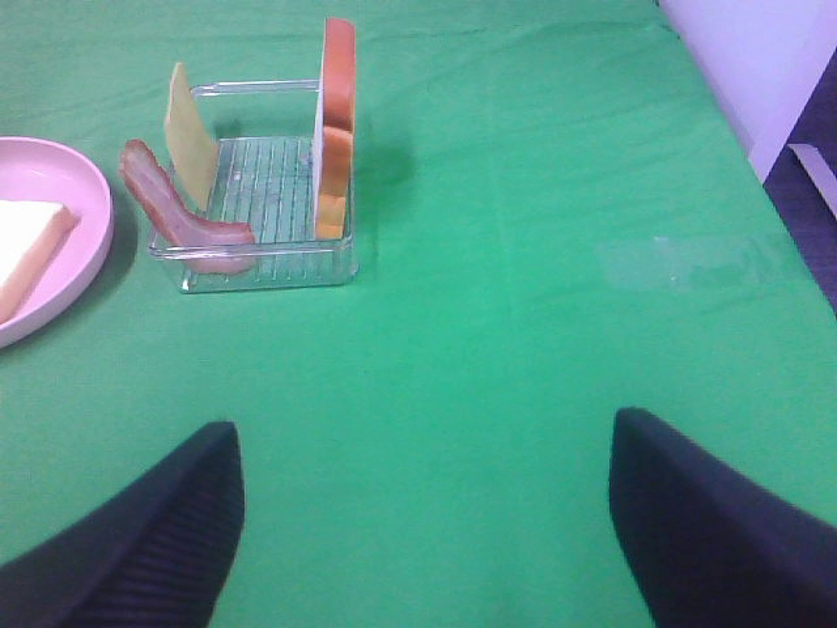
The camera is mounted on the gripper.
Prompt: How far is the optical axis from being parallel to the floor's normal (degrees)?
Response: Approx. 38°.

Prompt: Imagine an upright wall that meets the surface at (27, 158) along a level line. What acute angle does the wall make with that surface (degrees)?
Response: Approx. 30°.

